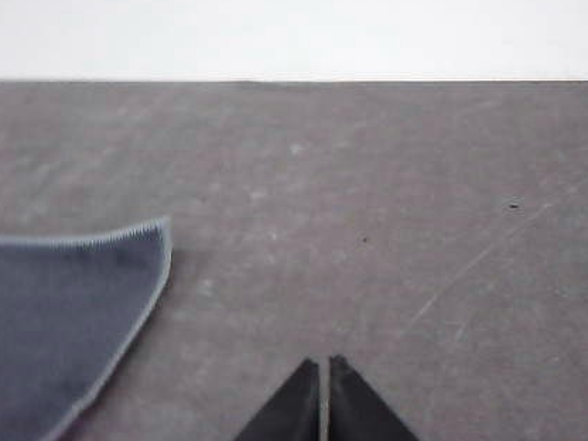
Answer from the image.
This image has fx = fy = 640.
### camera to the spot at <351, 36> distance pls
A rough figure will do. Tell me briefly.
Somewhere near 70 centimeters.

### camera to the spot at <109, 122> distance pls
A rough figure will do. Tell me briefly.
Somewhere near 64 centimeters.

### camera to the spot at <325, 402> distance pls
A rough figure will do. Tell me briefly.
Somewhere near 23 centimeters.

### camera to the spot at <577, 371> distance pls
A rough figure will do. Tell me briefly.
Somewhere near 30 centimeters.

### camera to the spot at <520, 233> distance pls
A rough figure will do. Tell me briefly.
Somewhere near 41 centimeters.

